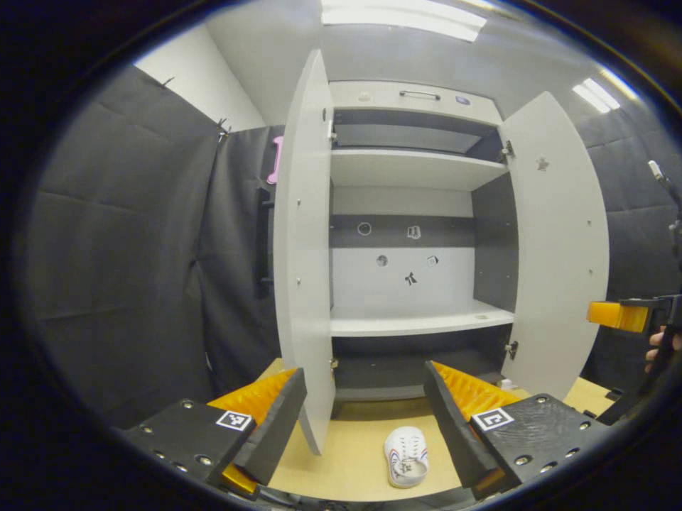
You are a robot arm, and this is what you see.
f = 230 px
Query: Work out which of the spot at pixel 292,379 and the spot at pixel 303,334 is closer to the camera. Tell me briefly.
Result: Should be the spot at pixel 292,379.
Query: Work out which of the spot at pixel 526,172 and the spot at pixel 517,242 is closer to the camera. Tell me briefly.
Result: Should be the spot at pixel 526,172.
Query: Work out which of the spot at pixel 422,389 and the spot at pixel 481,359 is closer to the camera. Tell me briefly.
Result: Should be the spot at pixel 422,389.
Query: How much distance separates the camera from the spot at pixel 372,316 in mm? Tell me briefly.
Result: It's 556 mm away.
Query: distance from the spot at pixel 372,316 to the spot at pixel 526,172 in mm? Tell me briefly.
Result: Estimated: 574 mm.
